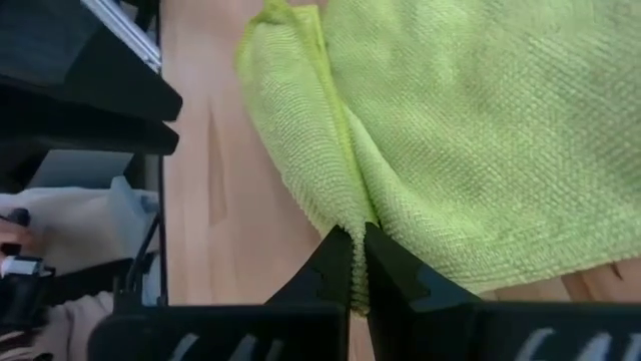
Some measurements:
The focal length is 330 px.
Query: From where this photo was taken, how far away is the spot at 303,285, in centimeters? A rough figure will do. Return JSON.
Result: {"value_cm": 7}
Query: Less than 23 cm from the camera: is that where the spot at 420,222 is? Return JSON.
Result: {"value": true}
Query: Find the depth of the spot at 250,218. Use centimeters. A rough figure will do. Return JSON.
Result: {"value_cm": 18}
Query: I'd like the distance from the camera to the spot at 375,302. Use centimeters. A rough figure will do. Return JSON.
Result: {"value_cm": 8}
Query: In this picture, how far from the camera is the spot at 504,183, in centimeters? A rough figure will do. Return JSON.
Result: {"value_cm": 10}
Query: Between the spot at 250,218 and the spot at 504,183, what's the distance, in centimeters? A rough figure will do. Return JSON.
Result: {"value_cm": 12}
